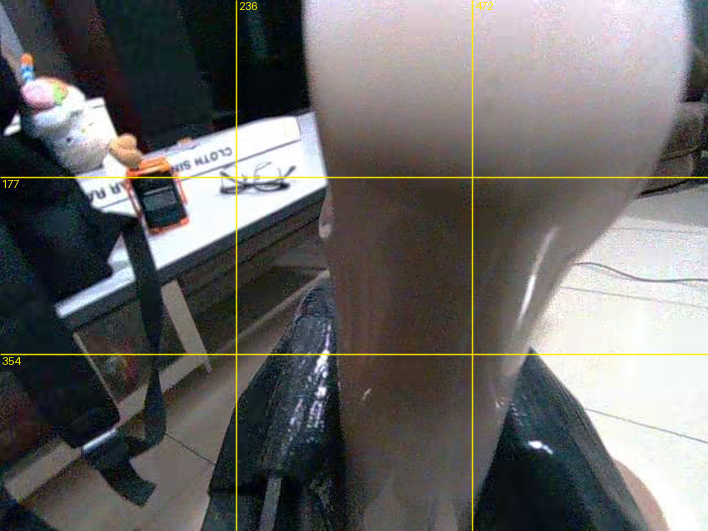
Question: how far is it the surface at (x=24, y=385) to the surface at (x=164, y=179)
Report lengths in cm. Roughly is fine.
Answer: 32cm

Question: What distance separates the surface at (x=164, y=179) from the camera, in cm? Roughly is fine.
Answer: 56cm

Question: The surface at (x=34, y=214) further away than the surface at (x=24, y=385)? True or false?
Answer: True

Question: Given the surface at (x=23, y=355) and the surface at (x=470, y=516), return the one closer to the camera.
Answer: The surface at (x=470, y=516)

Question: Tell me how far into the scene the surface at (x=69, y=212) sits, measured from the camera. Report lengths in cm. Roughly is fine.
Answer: 42cm

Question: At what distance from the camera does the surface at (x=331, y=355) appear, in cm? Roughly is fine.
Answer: 7cm

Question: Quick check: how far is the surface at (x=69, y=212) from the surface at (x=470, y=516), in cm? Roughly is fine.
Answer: 46cm

